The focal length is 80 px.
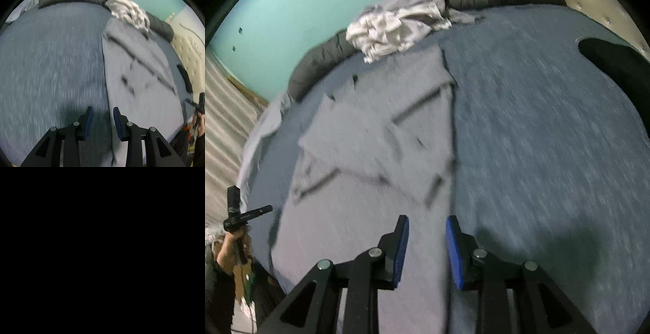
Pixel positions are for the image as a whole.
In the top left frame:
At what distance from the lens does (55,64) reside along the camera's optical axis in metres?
0.160

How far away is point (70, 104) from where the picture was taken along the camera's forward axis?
0.147 m

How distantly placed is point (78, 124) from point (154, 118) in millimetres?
236

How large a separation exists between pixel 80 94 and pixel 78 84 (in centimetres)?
2.3

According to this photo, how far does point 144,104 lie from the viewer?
20.7 centimetres

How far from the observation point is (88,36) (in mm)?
225

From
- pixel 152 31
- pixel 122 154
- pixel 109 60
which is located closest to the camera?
pixel 122 154

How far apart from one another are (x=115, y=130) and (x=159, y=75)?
0.972 feet

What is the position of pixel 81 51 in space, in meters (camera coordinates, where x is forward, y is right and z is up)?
(0.197, -0.059, 0.103)

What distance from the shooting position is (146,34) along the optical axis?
0.392 meters

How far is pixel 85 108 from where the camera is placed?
0.510 feet

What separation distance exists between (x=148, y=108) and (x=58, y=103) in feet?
0.792

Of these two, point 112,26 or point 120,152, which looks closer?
point 120,152

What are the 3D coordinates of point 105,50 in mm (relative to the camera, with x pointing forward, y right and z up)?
(228, 9, 118)

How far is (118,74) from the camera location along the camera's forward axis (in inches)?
8.27

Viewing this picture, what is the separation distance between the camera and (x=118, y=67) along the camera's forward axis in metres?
0.218

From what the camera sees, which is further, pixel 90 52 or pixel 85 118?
pixel 90 52

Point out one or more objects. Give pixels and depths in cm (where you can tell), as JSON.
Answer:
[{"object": "grey sweater", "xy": [140, 89], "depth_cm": 22.0}, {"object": "tufted headboard", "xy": [189, 51]}, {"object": "blue-grey bedspread", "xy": [50, 64], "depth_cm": 15.6}]
